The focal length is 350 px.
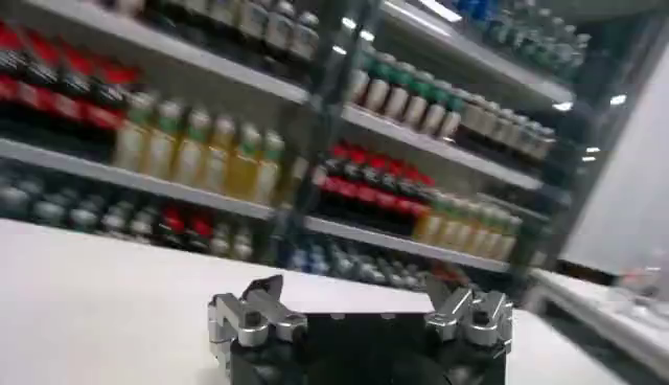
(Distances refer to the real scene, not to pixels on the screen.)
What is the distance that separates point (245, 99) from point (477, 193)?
1138 millimetres

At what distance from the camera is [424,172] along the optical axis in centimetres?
153.3

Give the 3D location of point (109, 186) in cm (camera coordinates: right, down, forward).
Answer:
(-72.0, -3.3, 109.0)

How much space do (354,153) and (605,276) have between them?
2539 millimetres

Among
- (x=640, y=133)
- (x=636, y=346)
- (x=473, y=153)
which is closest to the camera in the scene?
(x=636, y=346)

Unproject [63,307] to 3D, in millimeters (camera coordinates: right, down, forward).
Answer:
(-258, 104, 324)

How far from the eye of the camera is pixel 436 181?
157.7cm

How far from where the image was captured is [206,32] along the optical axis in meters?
0.915

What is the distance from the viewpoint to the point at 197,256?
0.496 metres

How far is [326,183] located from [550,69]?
0.978 m

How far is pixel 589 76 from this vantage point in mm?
1318

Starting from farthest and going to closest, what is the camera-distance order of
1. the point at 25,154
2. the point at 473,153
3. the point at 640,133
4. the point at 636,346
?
the point at 640,133 > the point at 473,153 > the point at 636,346 > the point at 25,154

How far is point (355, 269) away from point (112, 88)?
0.891 meters

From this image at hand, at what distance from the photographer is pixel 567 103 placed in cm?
134.1

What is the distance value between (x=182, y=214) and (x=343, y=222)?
49.9cm

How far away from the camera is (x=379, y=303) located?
0.564 metres

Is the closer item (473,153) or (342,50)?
(342,50)

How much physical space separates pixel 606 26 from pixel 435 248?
1.092m

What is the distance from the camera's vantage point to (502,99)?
1486 mm

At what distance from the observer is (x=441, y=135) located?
3.920ft

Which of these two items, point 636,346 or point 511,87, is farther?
point 511,87

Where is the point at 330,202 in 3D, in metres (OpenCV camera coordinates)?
(-0.015, 0.018, 1.122)

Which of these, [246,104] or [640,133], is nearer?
[246,104]
